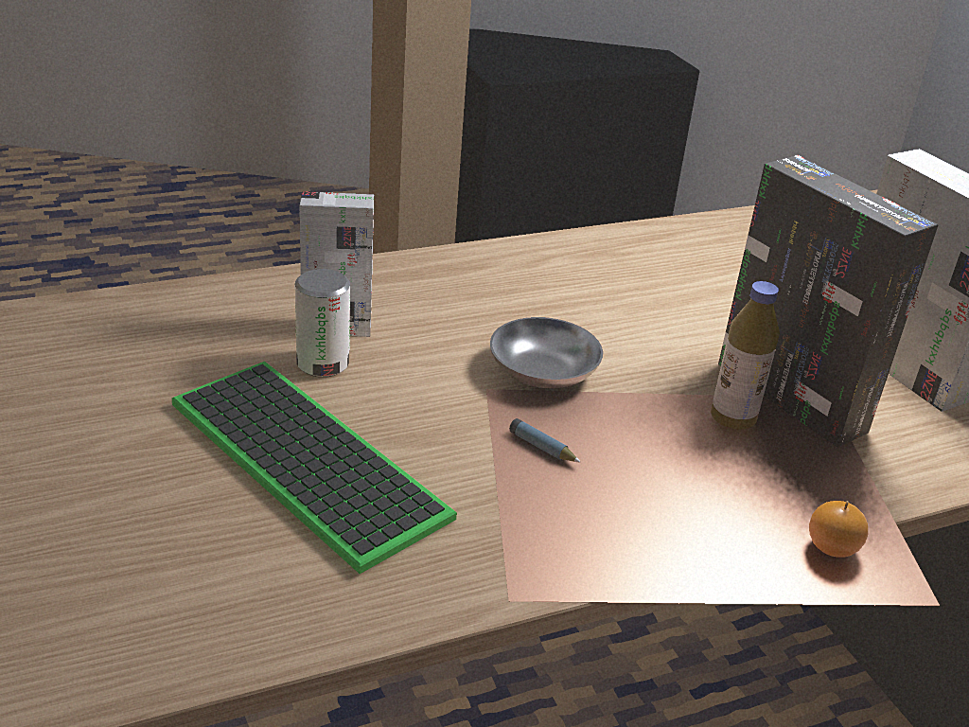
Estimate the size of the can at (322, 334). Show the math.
Real size ≈ 13.4 cm
Endpoints: (322, 269), (322, 377)
Apparent size = 377 - 269 = 108 px
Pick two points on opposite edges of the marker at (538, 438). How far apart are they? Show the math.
Real size ≈ 9.4 cm
Endpoints: (511, 424), (579, 461)
Apparent size = √((579 - 511)² + (461 - 424)²) = 77 px
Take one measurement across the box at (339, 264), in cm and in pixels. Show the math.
Real size ≈ 8.9 cm
Endpoints: (301, 263), (372, 265)
Apparent size = √((372 - 301)² + (265 - 263)²) = 71 px
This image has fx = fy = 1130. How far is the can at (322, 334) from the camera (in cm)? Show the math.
Depth = focal length · real size / apparent size = 1130 · 13.4 / 108 = 140.2 cm
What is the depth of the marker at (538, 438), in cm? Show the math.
Depth = focal length · real size / apparent size = 1130 · 9.4 / 77 = 137.9 cm
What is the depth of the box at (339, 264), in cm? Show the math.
Depth = focal length · real size / apparent size = 1130 · 8.9 / 71 = 141.6 cm
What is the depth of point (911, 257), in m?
1.234
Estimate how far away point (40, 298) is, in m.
1.504
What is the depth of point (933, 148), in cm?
193.0
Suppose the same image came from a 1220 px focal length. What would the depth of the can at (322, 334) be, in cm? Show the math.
Depth = focal length · real size / apparent size = 1220 · 13.4 / 108 = 151.4 cm
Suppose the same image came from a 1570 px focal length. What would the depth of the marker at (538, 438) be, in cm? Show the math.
Depth = focal length · real size / apparent size = 1570 · 9.4 / 77 = 191.7 cm
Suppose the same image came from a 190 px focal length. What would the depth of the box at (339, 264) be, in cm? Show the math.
Depth = focal length · real size / apparent size = 190 · 8.9 / 71 = 23.8 cm
